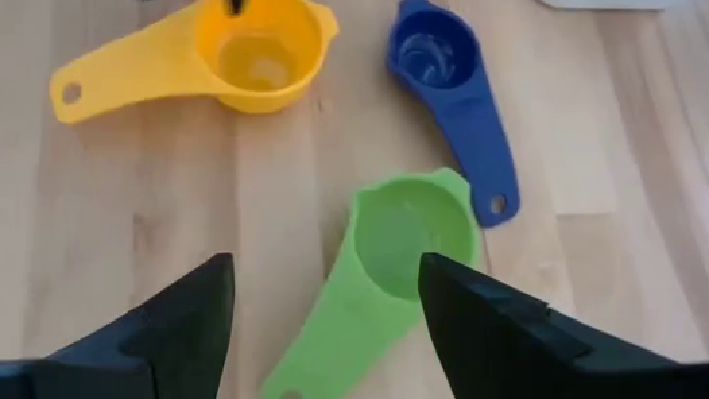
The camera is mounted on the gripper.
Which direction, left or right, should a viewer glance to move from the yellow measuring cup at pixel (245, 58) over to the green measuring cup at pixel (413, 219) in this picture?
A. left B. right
B
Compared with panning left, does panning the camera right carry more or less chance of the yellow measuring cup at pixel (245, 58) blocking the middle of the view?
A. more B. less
B
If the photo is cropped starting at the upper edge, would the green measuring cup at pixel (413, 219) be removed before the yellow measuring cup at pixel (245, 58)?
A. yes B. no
B
